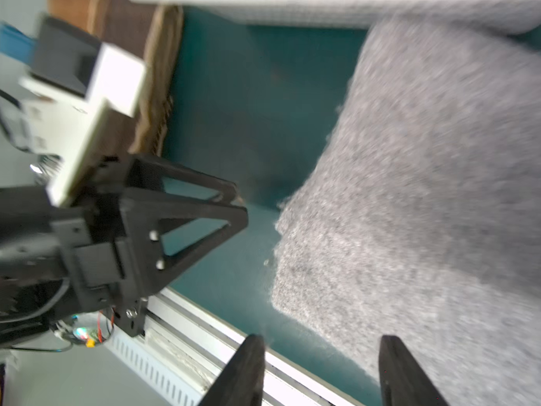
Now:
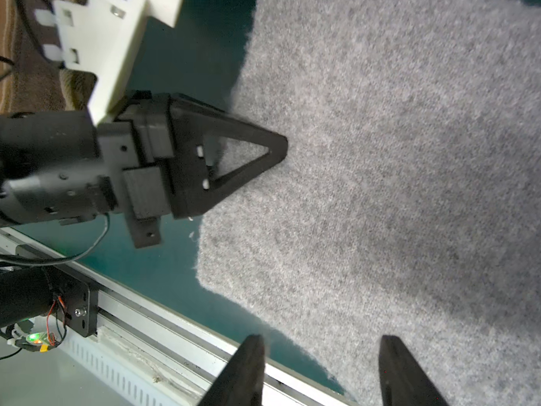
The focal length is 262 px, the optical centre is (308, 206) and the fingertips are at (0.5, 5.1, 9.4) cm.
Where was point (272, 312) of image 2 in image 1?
[349, 345]
